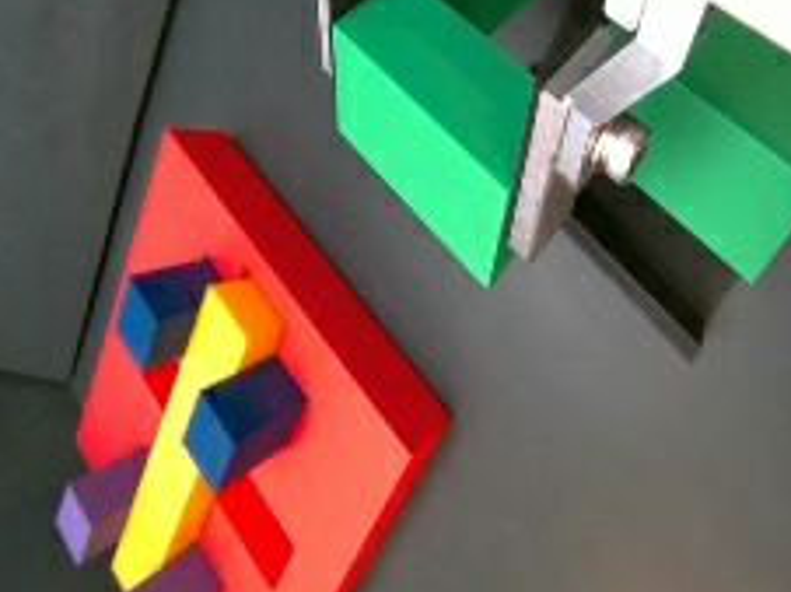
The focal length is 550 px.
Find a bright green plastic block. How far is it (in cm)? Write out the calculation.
Location: (428, 96)
Edge pixels: (337, 35), (517, 64)
Size in the image = sqrt((517 - 337)**2 + (64 - 35)**2) = 182 px
Real size ~ 5.0 cm
Distance = focal length * real size / size in the image = 550 * 5.0 / 182 = 15.1 cm
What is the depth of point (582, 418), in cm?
29.5
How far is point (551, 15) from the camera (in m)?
0.288
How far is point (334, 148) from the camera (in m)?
0.365
